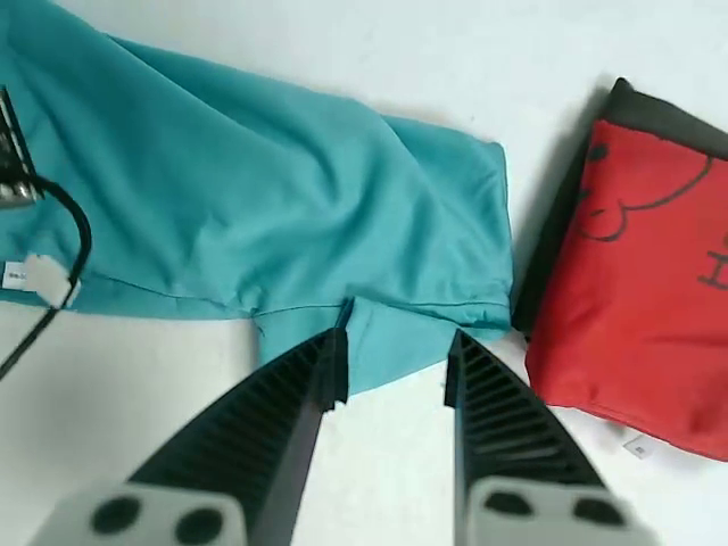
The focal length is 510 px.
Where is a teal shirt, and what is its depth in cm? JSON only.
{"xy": [241, 193], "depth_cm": 24.7}
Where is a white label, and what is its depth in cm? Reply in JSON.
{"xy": [16, 275], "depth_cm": 26.3}
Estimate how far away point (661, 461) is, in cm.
29.3
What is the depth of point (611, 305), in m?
0.241
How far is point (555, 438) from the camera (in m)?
0.093
